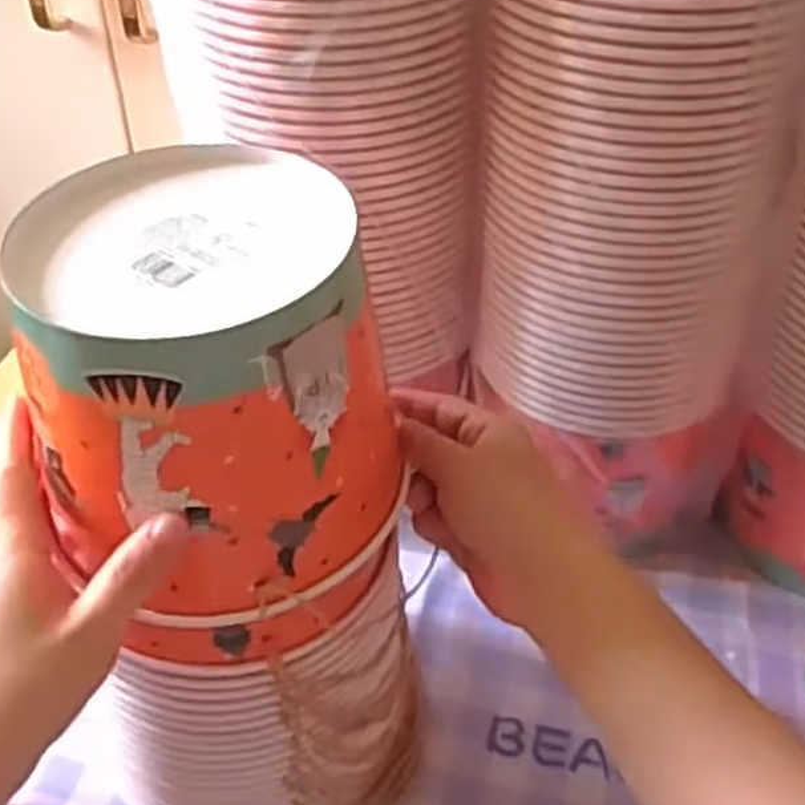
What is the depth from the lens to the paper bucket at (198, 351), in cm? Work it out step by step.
Edges: (157, 147), (254, 611)
True size across the line of sight ≈ 19.5 cm
Size in pixels = √((254 - 157)² + (611 - 147)²) = 474 px
Focal length ≈ 960 px
Distance from the camera = focal length · true size / size in pixels = 960 · 19.5 / 474 = 39.5 cm
